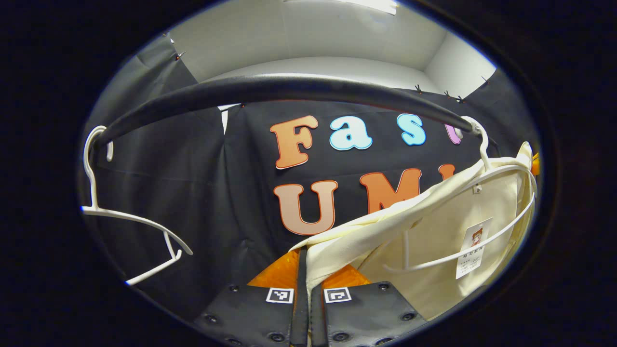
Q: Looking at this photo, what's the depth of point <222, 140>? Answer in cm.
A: Maybe 101cm.
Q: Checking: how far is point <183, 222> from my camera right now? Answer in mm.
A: I'd say 462mm.
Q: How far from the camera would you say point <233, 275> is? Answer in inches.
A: Estimated at 23in.
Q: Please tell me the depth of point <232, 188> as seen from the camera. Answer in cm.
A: Depth: 90cm.
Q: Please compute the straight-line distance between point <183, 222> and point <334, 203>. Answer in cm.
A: 74cm or so.
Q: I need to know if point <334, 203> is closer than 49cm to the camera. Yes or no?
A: no
